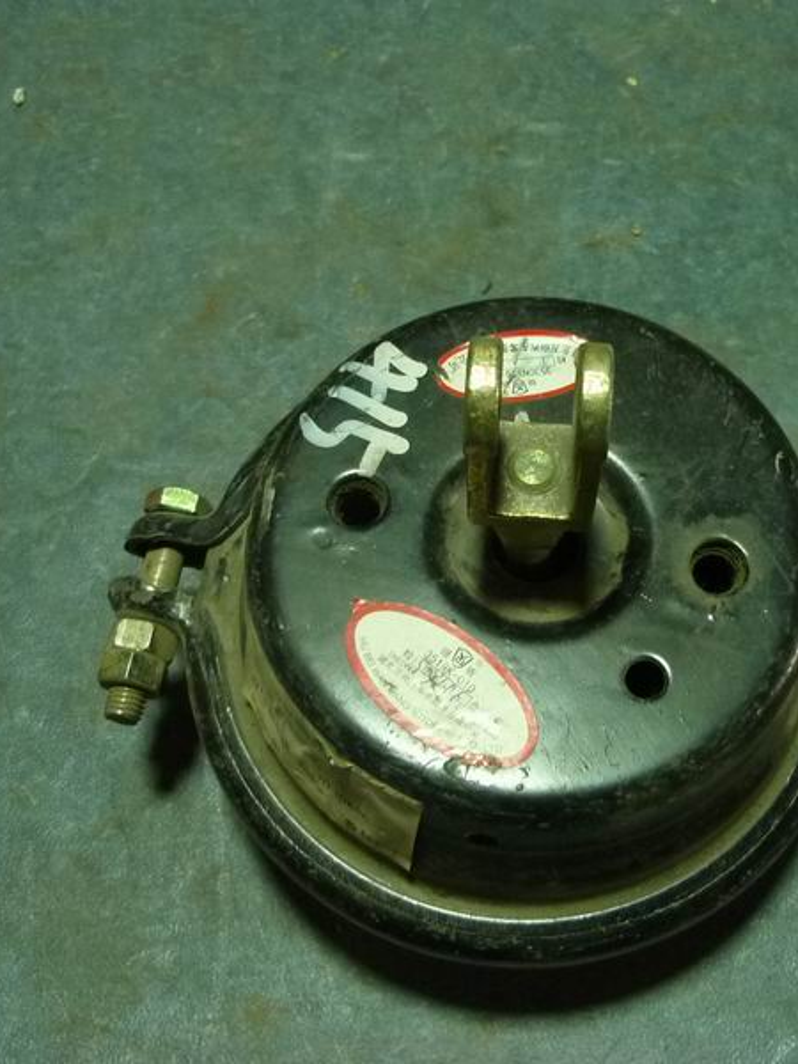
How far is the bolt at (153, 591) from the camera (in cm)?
36.8
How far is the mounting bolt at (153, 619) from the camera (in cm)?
36.8
